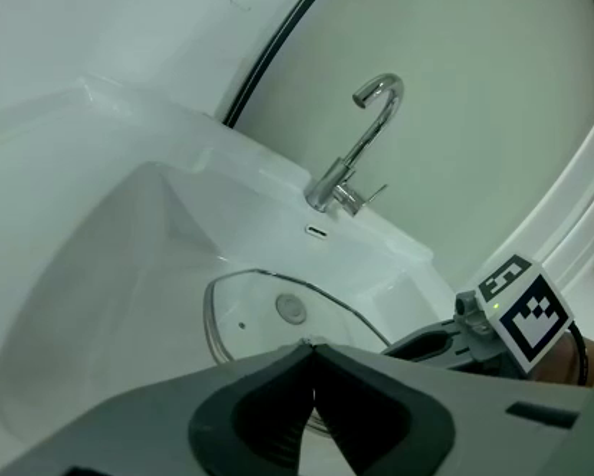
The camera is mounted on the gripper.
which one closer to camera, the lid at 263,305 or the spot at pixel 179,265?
The spot at pixel 179,265.
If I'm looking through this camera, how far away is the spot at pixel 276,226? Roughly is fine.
Somewhere near 38 centimetres.
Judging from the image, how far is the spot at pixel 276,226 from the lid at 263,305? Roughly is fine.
14 centimetres or so.
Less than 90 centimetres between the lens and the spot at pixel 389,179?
yes
